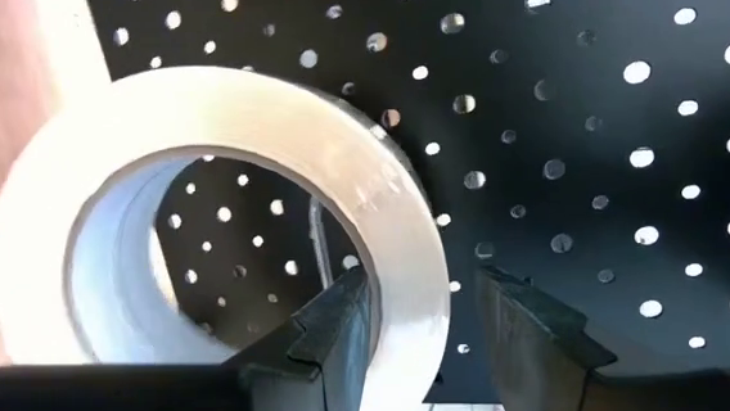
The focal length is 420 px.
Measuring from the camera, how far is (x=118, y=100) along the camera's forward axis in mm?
93

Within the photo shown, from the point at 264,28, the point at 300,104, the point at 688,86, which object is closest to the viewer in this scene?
the point at 300,104

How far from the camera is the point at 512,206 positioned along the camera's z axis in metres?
0.134

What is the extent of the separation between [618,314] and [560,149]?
5.8 cm

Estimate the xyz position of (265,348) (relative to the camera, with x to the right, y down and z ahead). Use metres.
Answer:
(-0.015, 0.021, 0.062)

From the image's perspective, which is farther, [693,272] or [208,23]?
[208,23]

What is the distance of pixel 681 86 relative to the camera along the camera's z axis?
11.3cm

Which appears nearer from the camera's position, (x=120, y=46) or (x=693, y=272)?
(x=693, y=272)

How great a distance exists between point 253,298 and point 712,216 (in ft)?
0.525

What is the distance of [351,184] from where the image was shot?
95 mm

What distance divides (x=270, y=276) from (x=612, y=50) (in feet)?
0.456

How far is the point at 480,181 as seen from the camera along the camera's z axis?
5.31 inches

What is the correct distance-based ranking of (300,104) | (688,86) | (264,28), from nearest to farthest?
(300,104)
(688,86)
(264,28)

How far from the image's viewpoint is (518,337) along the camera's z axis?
0.077 meters

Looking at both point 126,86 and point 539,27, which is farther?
point 539,27

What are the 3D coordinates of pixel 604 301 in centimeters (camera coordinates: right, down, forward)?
(7.9, 3.1, 13.2)

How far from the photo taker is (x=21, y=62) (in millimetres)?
165

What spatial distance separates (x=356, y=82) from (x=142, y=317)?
99 mm

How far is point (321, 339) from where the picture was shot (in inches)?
2.55

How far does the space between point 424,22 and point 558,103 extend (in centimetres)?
4.8

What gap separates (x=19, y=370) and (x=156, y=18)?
150 millimetres

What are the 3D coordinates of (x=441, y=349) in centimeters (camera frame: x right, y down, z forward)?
(1.9, 3.6, 10.3)

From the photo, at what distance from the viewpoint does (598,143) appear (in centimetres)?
12.3
